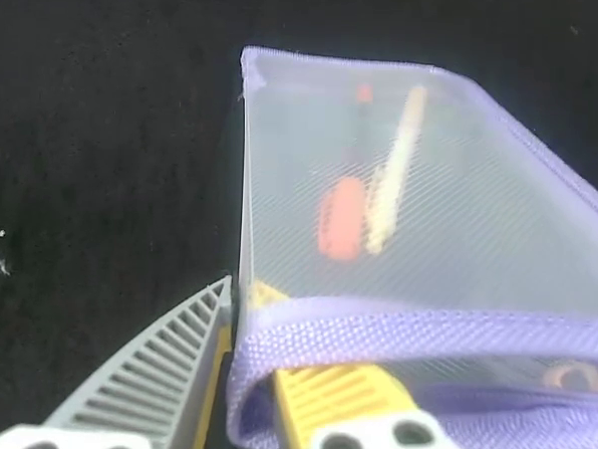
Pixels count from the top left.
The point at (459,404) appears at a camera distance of 13.3 centimeters.
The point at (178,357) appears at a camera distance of 9.9 centimeters.
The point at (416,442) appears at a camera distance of 7.7 centimeters.
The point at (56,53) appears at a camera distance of 27.3 centimeters.
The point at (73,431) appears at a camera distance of 7.3 centimeters.
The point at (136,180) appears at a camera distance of 25.5 centimeters.
